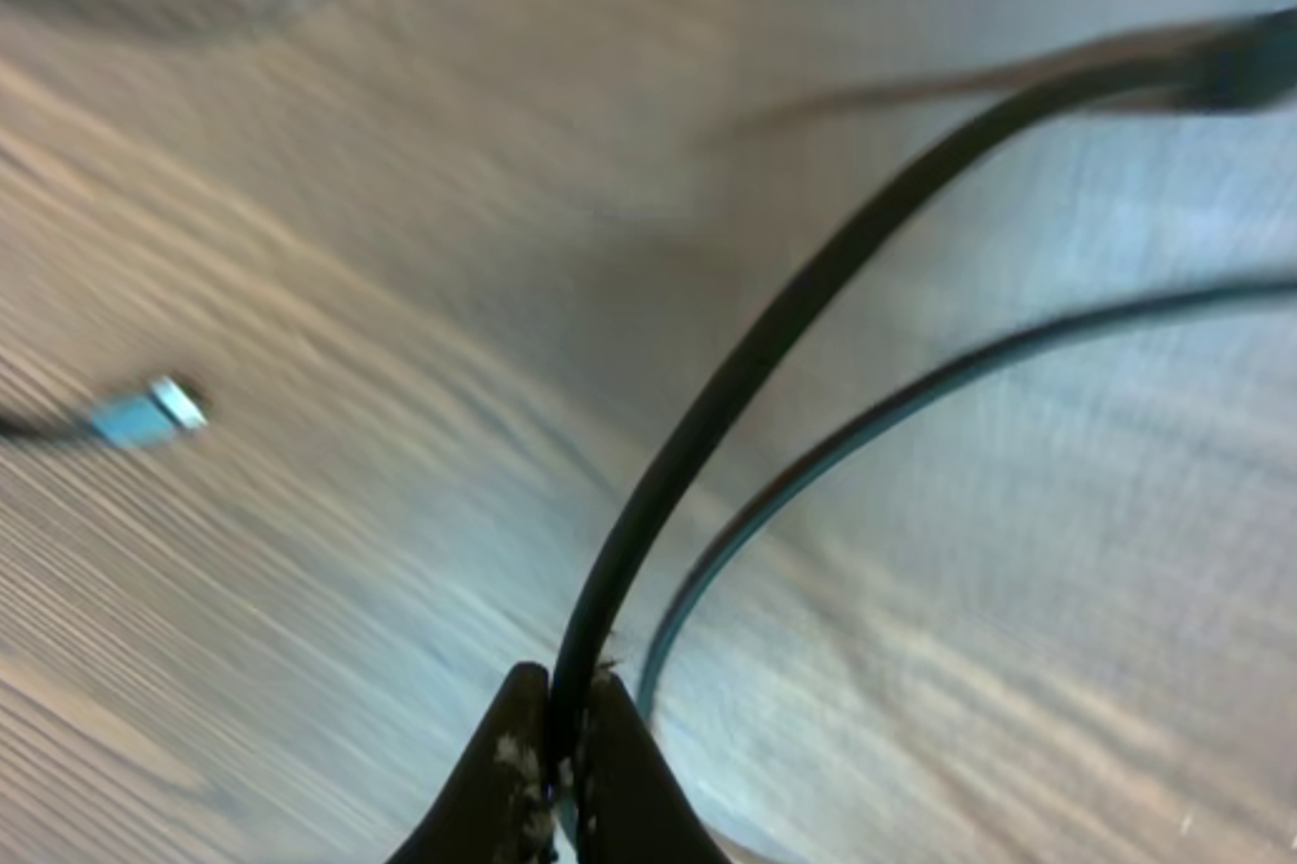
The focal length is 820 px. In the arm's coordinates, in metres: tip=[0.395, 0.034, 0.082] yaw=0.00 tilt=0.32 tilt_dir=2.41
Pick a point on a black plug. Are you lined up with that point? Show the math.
Black plug: pixel (1278, 51)
Going straight down, the gripper lands at: (668, 484)
Gap right in the picture ≈ 0.096 m
Gap up in the picture ≈ 0.083 m
Picture right, in the arm's axes = (cos(yaw), sin(yaw)) = (cos(0.00), sin(0.00)) = (1.000, 0.000)
Picture up, in the arm's axes = (-sin(yaw), cos(yaw)) = (0.000, 1.000)
Move = gap right * picture right + gap up * picture up = 0.096 * (1.000, 0.000) + 0.083 * (0.000, 1.000) = (0.096, 0.083) m
New position = tip + move = (0.395, 0.034) + (0.096, 0.083) = (0.491, 0.117) m
Distance to move = sqrt(0.096^2 + 0.083^2) = 0.127 m
Lined up (within 0.02 m)? 0.127 >= 0.02, so no
